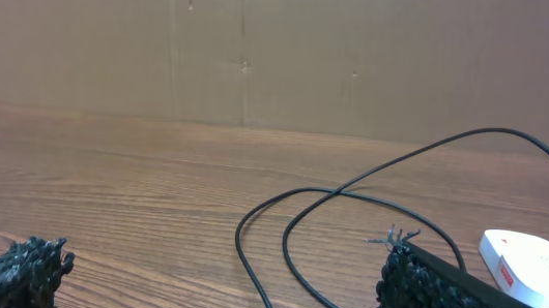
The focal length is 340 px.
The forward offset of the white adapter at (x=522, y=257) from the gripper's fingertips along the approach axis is 15.8 cm.
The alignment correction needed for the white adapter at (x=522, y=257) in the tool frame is 26.7 cm right and 15.6 cm down.
